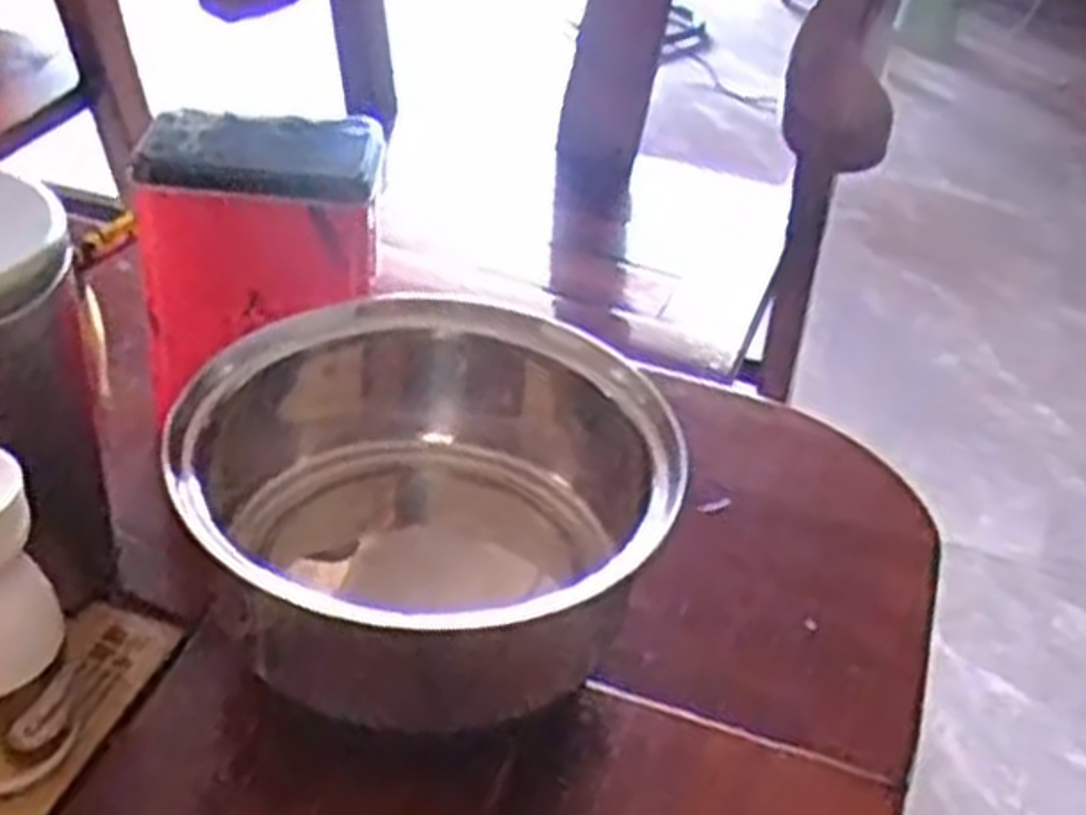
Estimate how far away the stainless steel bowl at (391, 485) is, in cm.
45.2
